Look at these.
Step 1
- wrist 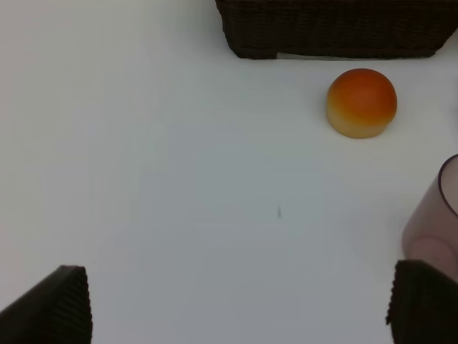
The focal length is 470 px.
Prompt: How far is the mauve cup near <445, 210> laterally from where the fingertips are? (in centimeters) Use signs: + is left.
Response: -13.8

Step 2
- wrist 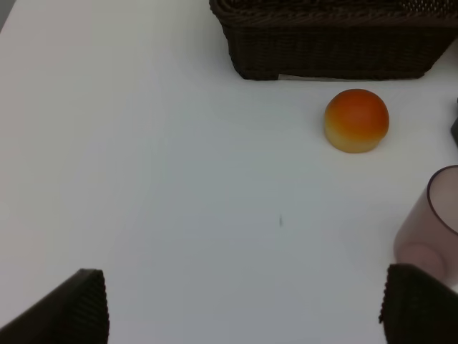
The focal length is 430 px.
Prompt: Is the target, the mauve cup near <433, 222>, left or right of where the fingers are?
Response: right

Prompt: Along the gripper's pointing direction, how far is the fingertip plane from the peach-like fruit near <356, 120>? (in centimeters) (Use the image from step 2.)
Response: 32.4

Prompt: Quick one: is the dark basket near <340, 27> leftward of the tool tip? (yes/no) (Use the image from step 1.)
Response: No

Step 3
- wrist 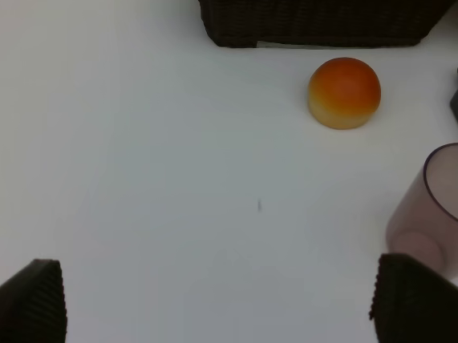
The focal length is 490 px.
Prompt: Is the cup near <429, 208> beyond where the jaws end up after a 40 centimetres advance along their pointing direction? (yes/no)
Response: No

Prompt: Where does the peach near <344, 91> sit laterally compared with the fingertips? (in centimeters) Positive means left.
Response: -12.4

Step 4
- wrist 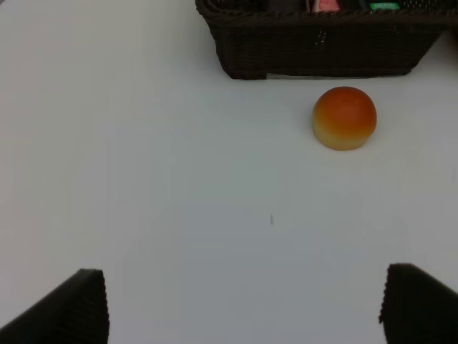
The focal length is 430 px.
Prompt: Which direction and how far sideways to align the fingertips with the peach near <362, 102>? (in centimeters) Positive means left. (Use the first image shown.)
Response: -12.4

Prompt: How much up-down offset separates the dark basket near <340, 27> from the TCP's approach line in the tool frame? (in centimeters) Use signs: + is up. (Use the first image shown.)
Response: +1.3

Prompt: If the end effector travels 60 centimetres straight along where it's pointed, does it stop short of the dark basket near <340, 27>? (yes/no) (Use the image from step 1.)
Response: No

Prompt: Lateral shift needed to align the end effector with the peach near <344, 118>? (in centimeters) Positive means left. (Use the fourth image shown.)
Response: -11.2

